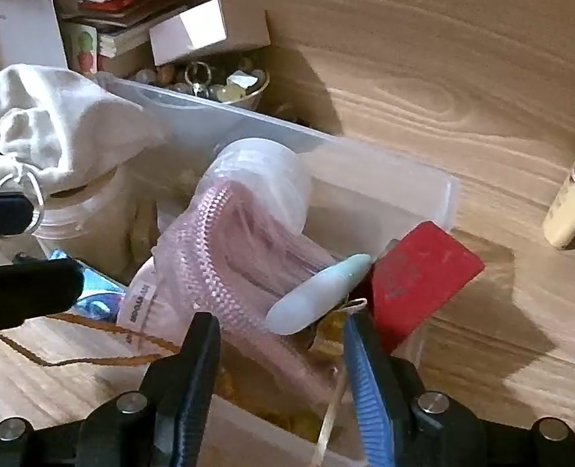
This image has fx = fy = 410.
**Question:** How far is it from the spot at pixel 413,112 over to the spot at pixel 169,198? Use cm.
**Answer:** 20.5

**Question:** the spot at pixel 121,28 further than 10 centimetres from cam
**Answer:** Yes.

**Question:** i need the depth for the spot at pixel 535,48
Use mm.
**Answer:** 238

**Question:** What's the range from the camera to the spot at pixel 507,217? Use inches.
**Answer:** 11.8

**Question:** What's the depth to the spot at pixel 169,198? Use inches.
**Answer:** 11.0

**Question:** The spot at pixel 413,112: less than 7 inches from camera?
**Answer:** No.

